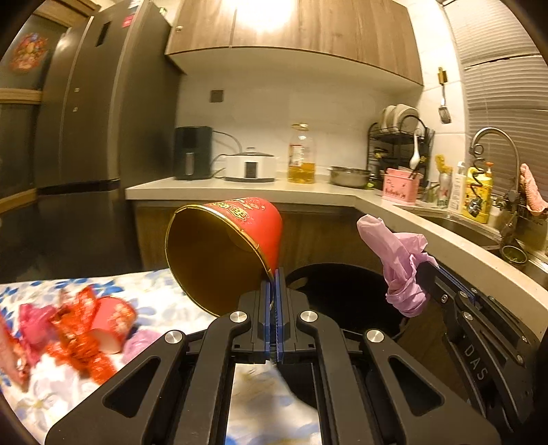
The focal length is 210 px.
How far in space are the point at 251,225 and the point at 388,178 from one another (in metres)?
0.852

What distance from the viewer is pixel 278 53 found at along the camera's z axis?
84.5cm

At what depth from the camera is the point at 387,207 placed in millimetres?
604

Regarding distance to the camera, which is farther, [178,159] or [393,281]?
[178,159]

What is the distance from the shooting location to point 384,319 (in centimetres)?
32.4

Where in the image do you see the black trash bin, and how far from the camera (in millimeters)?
(343, 294), 410 millimeters

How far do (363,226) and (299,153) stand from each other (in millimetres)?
1029

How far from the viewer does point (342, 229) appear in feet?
2.835

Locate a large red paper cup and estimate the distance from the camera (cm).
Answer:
(223, 250), 16.9 cm

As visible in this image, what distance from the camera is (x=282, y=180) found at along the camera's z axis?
1219 mm

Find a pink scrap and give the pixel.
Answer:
(29, 318)

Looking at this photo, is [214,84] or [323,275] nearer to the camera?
[323,275]

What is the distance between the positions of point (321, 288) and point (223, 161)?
0.954 m

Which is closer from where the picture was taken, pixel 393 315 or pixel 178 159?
pixel 393 315

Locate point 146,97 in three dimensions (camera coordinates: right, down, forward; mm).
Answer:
(-611, -615, 755)

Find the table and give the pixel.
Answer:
[51, 394]

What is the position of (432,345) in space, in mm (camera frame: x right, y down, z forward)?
(363, 275, 314)

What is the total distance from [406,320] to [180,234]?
0.318 metres

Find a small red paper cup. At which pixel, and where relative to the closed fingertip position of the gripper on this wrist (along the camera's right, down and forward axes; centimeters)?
(115, 323), offset (-21.9, 10.5, 8.0)

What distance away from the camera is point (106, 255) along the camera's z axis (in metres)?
0.708

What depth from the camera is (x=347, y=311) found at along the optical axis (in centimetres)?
40.5

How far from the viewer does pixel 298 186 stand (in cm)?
93.9
